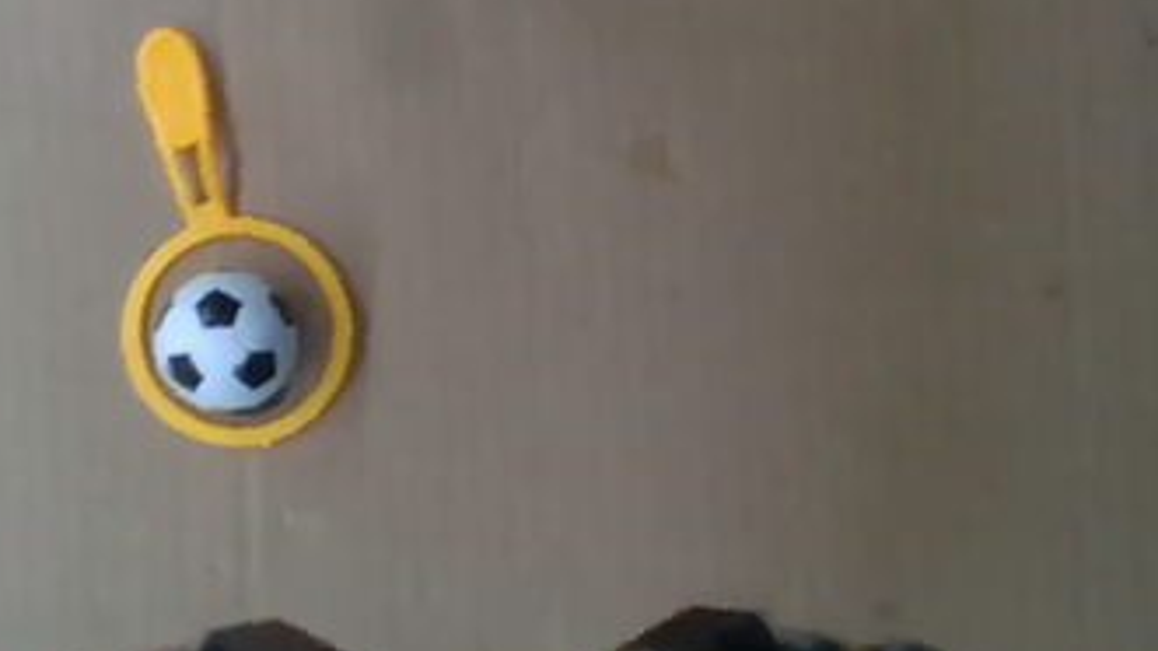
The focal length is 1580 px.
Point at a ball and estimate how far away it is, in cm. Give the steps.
Pixel: (229, 337)
Endpoints: (152, 344), (295, 344)
Span in pixels = 295 - 152 = 143 px
Real span: about 3.5 cm
Distance from the camera = focal length * real span / span in pixels = 1580 * 3.5 / 143 = 38.7 cm
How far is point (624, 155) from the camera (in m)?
0.416
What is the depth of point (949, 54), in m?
0.418
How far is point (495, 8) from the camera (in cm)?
41.6
